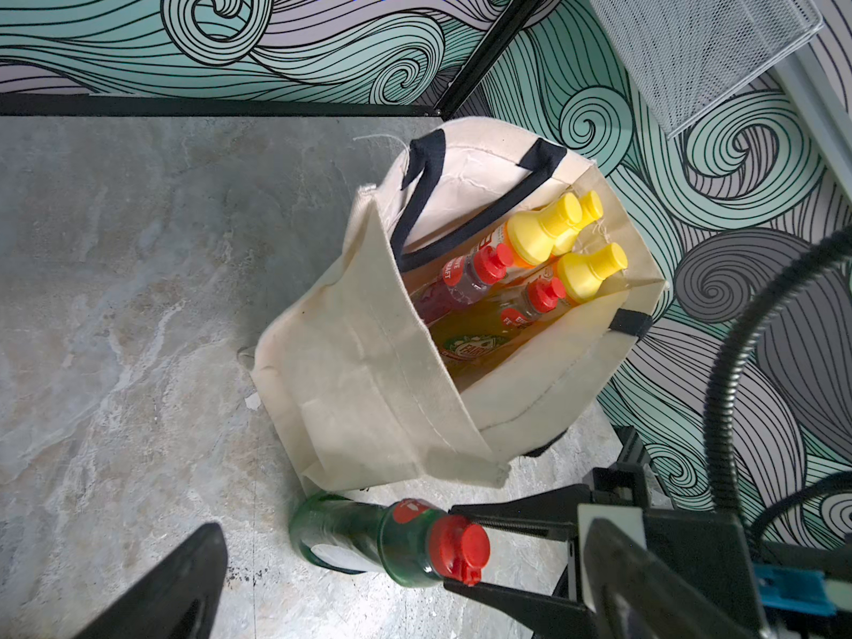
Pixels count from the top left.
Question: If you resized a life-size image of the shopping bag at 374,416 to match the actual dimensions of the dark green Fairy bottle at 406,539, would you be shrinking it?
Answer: yes

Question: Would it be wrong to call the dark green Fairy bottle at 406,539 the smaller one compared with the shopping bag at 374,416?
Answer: no

